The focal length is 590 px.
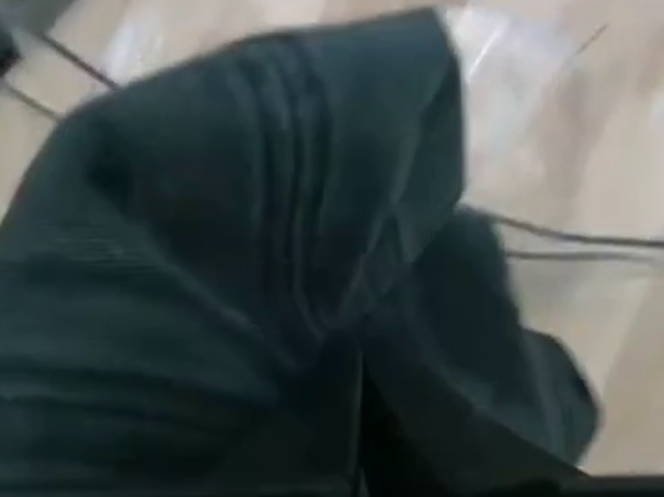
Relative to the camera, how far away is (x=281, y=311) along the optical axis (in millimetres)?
131

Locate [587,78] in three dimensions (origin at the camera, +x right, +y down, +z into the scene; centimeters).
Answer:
(12.9, -8.6, 30.5)

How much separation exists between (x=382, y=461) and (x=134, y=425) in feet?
0.20

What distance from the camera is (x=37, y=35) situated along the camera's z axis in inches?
9.88

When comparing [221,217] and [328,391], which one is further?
[221,217]

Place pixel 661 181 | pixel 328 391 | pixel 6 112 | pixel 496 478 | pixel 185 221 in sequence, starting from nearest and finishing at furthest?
pixel 496 478
pixel 328 391
pixel 185 221
pixel 6 112
pixel 661 181

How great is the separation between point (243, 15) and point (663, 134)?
21.7 cm

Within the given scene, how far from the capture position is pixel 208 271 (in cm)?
13.2

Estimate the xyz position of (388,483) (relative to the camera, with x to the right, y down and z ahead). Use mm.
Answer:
(8, 32, 80)

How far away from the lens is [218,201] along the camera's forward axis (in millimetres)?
133

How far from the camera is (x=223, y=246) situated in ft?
0.43

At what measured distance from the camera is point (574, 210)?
11.09 inches

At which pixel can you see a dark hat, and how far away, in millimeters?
[234,261], 132 millimeters

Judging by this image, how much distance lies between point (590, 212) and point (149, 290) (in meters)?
0.23

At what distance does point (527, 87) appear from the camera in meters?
0.30

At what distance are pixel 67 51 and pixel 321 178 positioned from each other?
0.586 ft

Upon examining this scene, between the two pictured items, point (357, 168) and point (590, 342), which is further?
point (590, 342)

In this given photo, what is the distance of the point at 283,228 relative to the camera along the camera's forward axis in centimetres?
13.3
